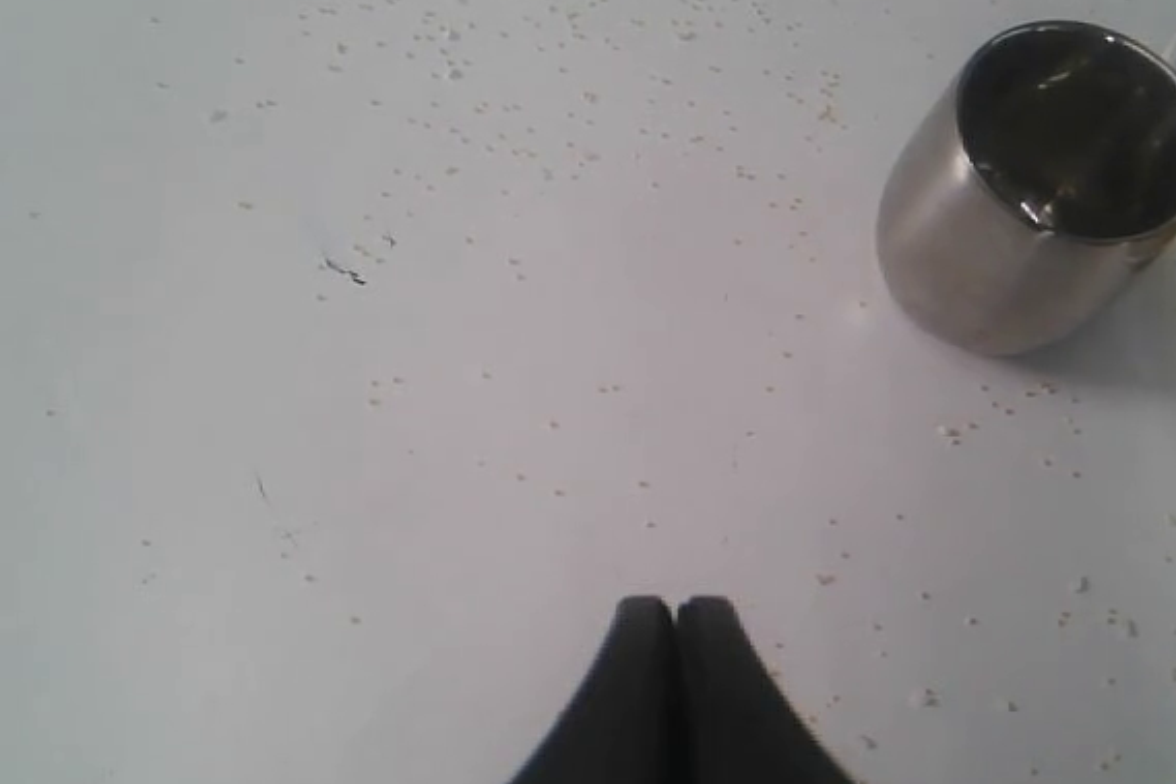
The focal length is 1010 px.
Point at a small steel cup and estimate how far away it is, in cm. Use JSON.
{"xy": [1059, 166], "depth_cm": 29.5}
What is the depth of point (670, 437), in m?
0.291
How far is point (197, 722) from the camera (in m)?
0.251
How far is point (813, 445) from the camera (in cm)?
29.4
